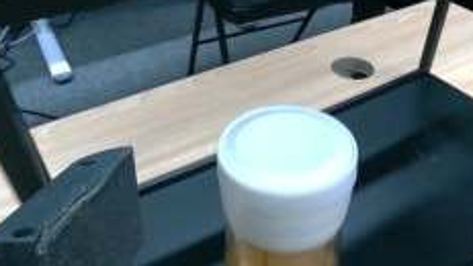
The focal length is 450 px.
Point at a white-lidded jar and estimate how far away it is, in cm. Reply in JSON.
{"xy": [287, 154], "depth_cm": 17.4}
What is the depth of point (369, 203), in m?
0.344
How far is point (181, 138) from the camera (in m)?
0.419
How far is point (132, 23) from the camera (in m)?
1.946
